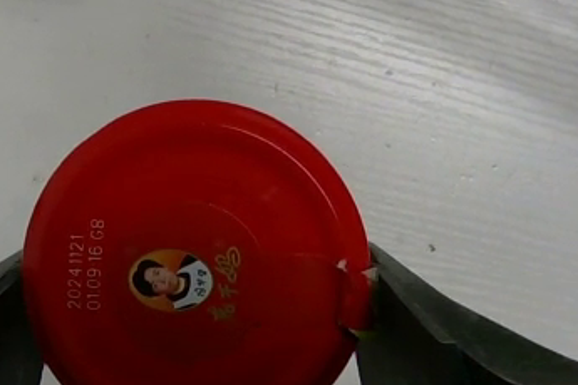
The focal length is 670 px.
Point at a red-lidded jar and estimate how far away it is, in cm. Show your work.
Location: (196, 251)
Edge pixels: (24, 274), (366, 274)
Size in the image = 366 − 24 = 342 px
Real size ≈ 6.5 cm
Depth = focal length × real size ÷ size in the image = 670 × 6.5 ÷ 342 = 12.7 cm
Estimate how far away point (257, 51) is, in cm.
26.2
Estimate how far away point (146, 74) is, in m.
0.26
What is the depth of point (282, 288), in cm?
12.3
